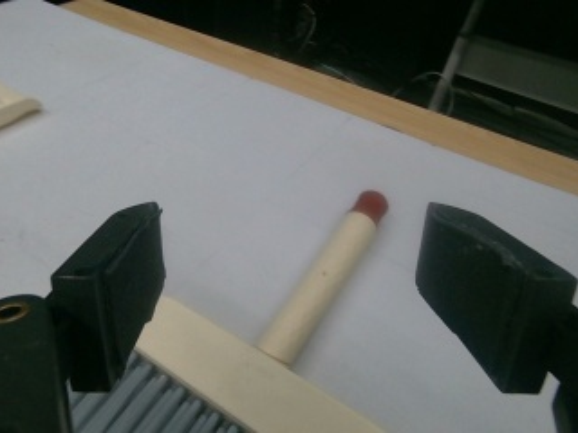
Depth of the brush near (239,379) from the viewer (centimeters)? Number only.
17.0
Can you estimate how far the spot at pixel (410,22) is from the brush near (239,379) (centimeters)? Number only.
172.4
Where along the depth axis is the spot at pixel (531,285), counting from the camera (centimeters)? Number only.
7.0
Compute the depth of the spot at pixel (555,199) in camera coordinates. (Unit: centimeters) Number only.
32.3
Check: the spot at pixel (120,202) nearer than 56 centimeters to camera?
Yes
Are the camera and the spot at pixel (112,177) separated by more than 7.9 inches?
Yes
